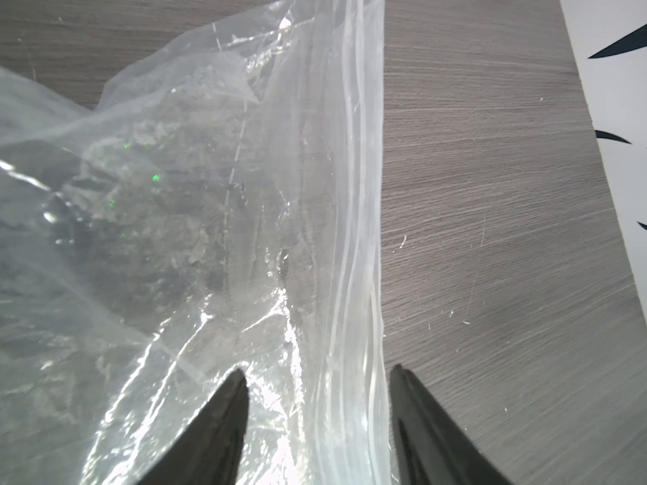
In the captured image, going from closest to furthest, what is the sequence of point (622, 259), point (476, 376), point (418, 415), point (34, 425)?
1. point (418, 415)
2. point (34, 425)
3. point (476, 376)
4. point (622, 259)

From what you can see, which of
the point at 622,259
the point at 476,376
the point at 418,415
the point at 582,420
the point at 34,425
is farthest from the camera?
the point at 622,259

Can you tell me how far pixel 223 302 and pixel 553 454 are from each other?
1.069ft

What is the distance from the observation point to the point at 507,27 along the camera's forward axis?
333 mm

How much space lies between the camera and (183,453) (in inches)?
2.40

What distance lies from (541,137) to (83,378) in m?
0.458

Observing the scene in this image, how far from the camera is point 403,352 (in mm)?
213

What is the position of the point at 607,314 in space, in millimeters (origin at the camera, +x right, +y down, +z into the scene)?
(325, 77, 329)

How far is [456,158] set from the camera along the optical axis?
0.263 metres

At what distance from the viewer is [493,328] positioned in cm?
25.4

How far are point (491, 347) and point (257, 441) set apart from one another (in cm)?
20.7

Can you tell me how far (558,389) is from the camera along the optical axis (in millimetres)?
278

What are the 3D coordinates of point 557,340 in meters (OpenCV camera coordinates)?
(0.235, 0.092, 0.287)

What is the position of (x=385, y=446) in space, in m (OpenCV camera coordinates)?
(0.042, 0.134, 0.194)

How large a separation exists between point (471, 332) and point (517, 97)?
258 millimetres

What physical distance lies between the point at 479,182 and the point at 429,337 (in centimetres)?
15.1

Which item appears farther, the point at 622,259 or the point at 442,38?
the point at 622,259

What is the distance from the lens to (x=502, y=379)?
0.250m

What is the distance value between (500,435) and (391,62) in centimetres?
31.9

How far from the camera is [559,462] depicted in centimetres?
26.6

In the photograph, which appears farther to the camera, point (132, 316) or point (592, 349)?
point (592, 349)

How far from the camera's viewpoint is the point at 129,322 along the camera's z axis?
144 mm

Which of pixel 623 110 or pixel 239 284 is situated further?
pixel 623 110
